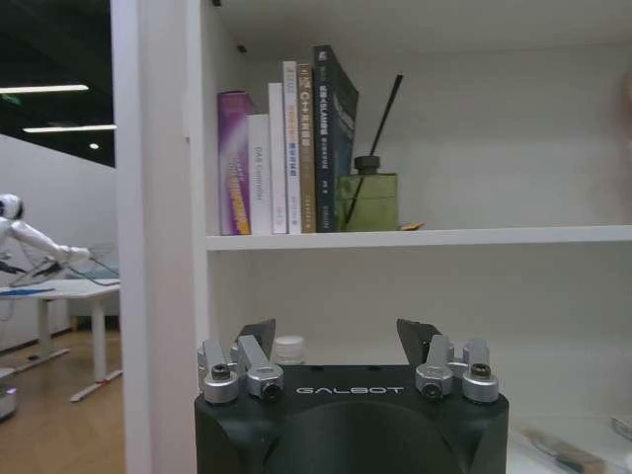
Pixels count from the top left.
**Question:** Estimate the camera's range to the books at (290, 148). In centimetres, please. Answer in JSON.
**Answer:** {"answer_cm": 53.3}

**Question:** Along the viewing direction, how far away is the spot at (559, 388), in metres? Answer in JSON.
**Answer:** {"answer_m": 0.696}

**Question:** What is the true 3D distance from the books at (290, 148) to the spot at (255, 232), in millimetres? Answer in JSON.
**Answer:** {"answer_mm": 126}

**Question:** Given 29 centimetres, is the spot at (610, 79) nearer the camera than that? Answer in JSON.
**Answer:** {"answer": false}

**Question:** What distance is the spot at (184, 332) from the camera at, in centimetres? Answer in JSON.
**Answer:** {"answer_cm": 74.9}

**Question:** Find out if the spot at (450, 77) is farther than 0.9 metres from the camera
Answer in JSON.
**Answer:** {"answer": false}

